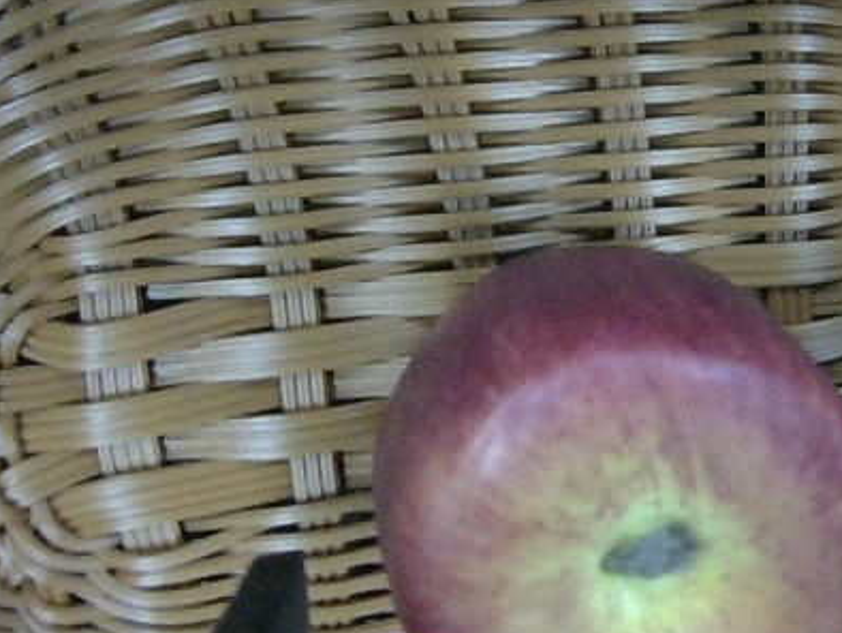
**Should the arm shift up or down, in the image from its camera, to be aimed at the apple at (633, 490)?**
Up.

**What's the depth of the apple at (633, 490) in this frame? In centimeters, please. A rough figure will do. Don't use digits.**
Thirteen centimetres.

